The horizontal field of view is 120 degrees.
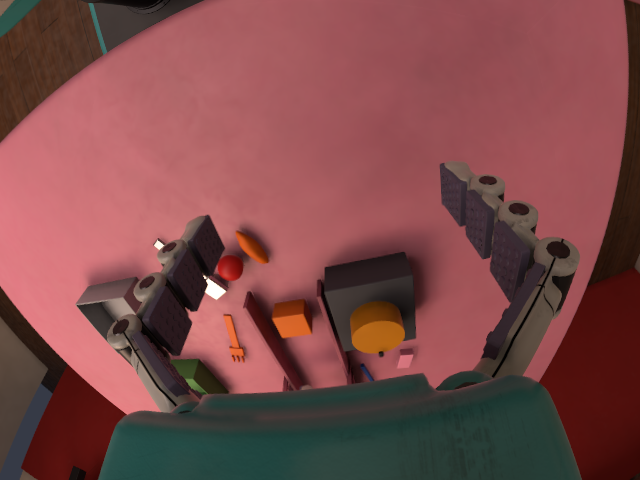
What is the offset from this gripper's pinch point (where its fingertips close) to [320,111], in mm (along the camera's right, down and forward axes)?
(-2, -116, 148)

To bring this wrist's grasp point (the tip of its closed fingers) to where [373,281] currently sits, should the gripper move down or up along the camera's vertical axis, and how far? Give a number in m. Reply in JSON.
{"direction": "down", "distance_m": 0.066}

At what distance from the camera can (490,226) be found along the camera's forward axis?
0.322 ft

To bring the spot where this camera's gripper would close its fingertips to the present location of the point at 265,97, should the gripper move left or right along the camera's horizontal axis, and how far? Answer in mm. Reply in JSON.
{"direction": "left", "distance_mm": 58}

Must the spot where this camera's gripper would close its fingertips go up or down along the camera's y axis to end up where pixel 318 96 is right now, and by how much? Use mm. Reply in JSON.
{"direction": "up", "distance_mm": 129}

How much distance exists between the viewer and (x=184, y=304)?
12.4 centimetres

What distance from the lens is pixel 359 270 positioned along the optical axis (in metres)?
0.385

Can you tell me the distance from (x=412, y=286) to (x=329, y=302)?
105 millimetres

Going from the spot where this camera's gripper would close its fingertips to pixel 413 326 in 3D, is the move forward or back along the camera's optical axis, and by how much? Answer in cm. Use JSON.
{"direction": "forward", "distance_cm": 25.7}

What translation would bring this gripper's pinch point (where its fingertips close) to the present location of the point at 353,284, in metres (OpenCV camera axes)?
(0.038, 0.070, 0.218)

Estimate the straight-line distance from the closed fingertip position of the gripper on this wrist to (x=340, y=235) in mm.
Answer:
234

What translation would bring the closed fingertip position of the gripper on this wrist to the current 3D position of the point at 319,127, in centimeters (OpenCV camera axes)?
(-0.3, -10.2, 15.8)

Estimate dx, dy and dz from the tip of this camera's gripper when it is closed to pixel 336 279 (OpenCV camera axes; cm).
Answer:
(1.8, 6.6, 23.3)

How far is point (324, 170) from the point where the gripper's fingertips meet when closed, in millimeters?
195

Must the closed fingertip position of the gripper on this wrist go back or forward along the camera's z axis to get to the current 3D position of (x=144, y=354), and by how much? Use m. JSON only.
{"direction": "back", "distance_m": 0.070}

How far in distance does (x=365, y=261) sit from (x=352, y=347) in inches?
5.34

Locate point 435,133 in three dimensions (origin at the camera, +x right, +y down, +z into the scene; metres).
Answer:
(0.127, -0.117, 0.306)

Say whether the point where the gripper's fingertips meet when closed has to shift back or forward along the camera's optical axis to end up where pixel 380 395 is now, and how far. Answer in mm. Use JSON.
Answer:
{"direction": "back", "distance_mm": 103}

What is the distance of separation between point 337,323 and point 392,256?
11.5cm

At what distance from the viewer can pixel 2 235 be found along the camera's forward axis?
386 mm
